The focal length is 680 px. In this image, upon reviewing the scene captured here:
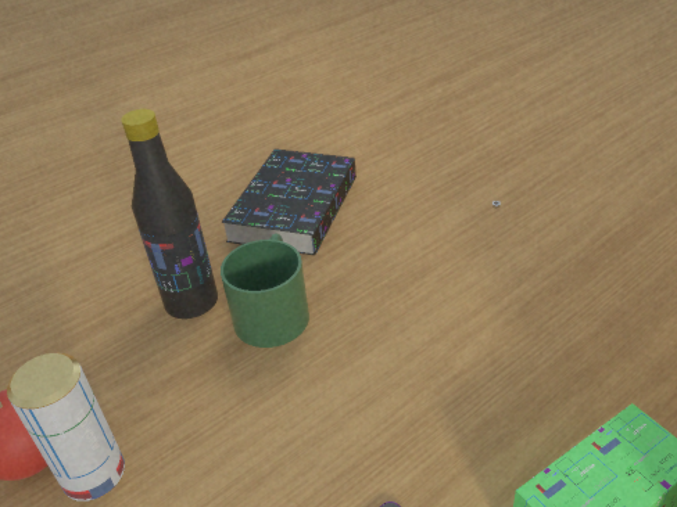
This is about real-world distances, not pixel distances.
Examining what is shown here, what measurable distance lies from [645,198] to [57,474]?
0.723m

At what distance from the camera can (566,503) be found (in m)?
0.477

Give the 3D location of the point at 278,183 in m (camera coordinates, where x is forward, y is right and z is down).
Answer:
(0.883, -0.078, -0.090)

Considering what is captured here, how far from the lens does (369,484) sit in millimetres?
582

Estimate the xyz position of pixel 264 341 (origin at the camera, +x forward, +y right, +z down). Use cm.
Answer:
(70.3, -7.6, 9.0)

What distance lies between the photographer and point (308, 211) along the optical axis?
83.2 cm

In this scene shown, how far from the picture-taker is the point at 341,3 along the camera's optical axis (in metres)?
1.450

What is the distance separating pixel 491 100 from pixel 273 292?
1.925 ft

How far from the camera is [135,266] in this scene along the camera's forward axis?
82.6 centimetres

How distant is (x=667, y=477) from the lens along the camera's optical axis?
0.486 meters

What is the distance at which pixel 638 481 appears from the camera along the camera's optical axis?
0.485m

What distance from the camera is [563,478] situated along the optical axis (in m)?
0.492

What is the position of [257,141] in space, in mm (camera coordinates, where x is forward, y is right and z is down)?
(1029, -122, -168)

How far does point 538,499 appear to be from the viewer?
481 mm
